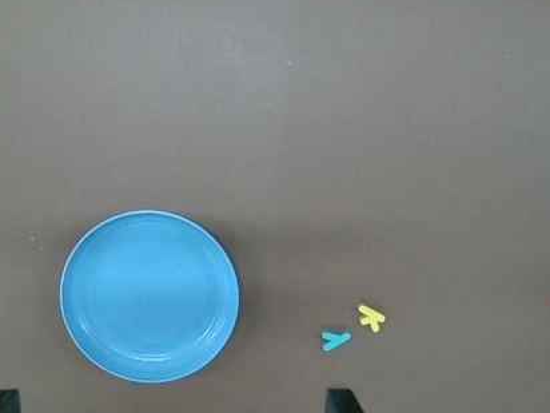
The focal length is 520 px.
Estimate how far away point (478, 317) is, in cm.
59.5
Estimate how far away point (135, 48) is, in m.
0.55
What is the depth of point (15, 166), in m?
0.57
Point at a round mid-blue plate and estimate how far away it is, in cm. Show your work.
Pixel: (147, 280)
Opposite edges: (60, 296), (238, 296)
Apparent size = 238 - 60 = 178 px
Physical size ≈ 19.8 cm
Depth = focal length * physical size / apparent size = 520 * 19.8 / 178 = 57.8 cm
